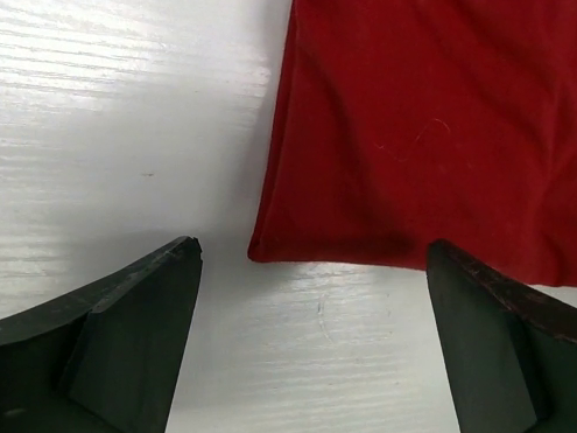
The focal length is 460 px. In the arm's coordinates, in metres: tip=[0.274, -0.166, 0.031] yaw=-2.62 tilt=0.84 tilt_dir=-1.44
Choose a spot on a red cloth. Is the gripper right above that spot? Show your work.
Red cloth: pixel (490, 86)
Going straight down, the gripper lands at: (301, 239)
Offset right in the image ≈ 0.075 m
Offset up in the image ≈ 0.055 m
Image right, in the arm's axes = (cos(yaw), sin(yaw)) = (cos(-2.62), sin(-2.62)) = (-0.867, -0.498)
Image up, in the arm's axes = (-sin(yaw), cos(yaw)) = (0.498, -0.867)
Move = offset right × image right + offset up × image up = 0.075 × (-0.867, -0.498) + 0.055 × (0.498, -0.867) = (-0.038, -0.085) m
Goal = tip + move = (0.274, -0.166) + (-0.038, -0.085) = (0.236, -0.251) m
Distance to move = √((-0.038)² + (-0.085)²) = 0.093 m
Lined up (within 0.02 m)? 0.093 ≥ 0.02, so no
